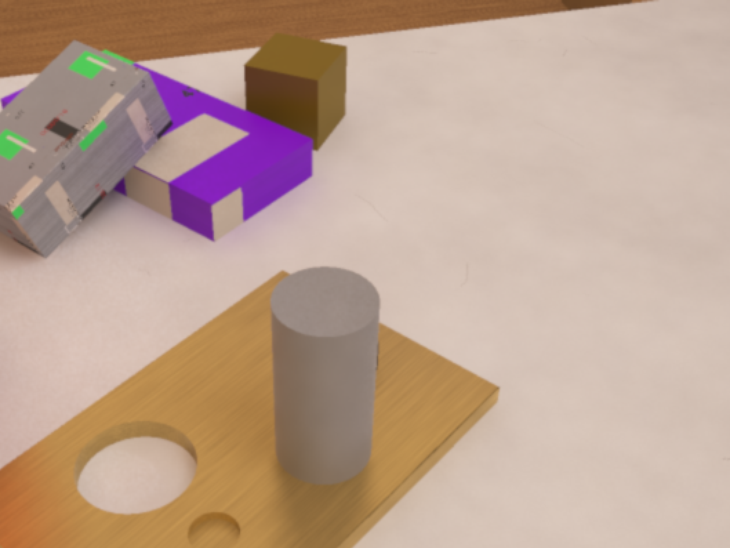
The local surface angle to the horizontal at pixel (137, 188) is 90 degrees.
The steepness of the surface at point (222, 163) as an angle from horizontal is 0 degrees.
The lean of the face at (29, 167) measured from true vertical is 70 degrees.
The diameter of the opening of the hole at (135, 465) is 1.6 inches.
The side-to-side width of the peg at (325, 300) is 1.3 inches.
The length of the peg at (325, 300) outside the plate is 2.5 inches.
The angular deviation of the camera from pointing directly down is 52 degrees.
